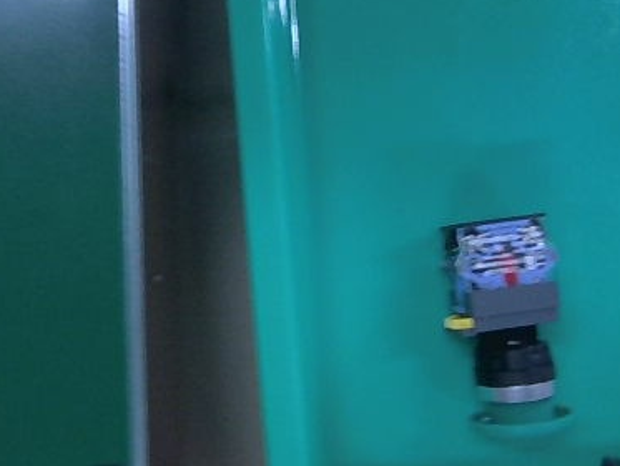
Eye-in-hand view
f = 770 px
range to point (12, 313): 22 centimeters.
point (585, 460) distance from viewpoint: 30 centimeters.
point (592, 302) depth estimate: 30 centimeters.
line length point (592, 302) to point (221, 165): 15 centimeters.
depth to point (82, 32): 21 centimeters.
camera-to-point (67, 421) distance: 22 centimeters.
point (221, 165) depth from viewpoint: 29 centimeters.
